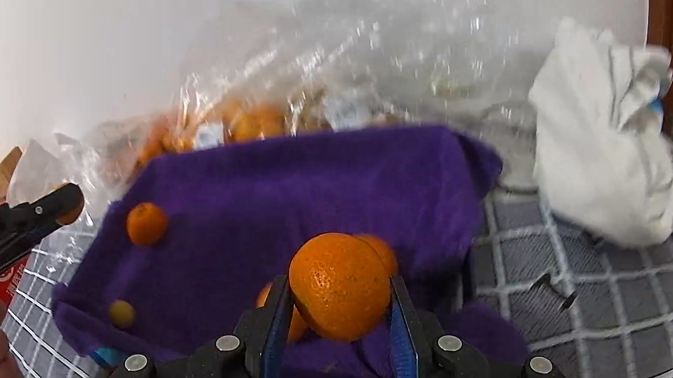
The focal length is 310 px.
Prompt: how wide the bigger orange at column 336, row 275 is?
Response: 0.033 meters

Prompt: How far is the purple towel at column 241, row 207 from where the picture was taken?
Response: 0.270 meters

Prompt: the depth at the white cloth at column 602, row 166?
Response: 0.138 meters

